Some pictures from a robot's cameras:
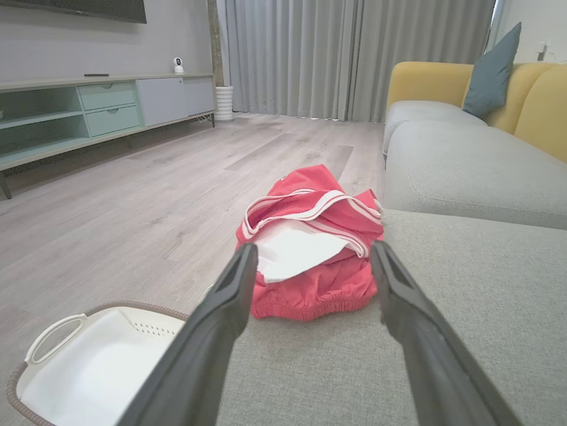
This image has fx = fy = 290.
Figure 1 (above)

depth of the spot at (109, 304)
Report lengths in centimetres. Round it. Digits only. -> 61
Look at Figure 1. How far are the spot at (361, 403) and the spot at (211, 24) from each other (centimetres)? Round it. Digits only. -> 371
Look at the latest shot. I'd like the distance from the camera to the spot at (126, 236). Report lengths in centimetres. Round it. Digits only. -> 115
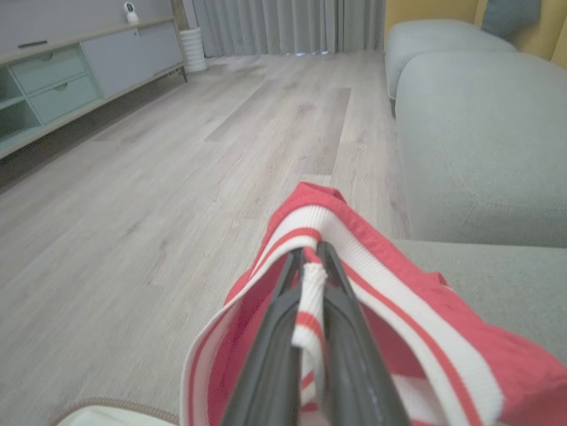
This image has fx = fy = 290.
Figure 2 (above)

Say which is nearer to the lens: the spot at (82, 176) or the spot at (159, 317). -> spot at (159, 317)
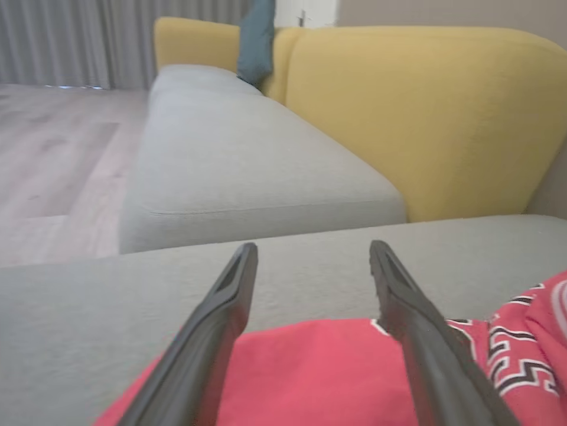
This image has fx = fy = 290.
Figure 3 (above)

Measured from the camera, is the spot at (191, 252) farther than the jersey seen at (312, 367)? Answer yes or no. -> Yes.
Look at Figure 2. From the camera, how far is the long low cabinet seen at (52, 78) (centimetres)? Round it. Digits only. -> 160
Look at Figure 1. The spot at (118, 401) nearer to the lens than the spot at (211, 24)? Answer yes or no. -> Yes.
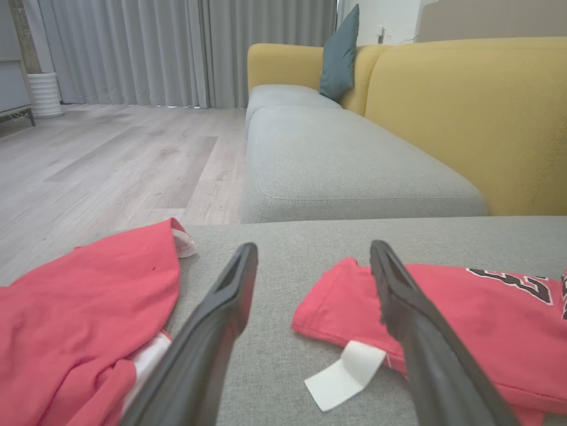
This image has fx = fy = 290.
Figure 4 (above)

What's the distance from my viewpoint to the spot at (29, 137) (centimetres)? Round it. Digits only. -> 216
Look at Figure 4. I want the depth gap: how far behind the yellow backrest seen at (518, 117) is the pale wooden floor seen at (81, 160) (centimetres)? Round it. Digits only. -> 116
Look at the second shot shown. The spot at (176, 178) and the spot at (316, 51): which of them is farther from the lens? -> spot at (316, 51)
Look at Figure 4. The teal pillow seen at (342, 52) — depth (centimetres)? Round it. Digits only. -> 171
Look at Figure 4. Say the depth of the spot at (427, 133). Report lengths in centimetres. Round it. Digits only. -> 95
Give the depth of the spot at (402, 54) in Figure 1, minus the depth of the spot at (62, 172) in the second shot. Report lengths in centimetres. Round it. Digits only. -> 173
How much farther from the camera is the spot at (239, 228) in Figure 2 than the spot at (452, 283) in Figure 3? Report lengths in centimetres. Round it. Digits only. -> 70
